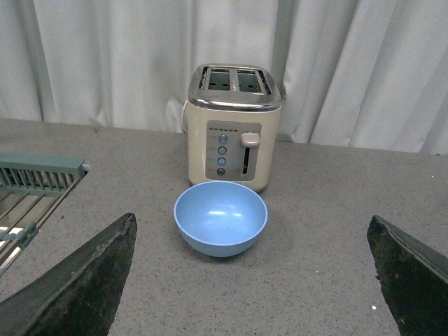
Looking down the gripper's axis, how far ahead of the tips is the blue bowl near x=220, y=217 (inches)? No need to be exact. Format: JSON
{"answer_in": 11}
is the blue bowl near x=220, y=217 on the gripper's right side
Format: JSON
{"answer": false}
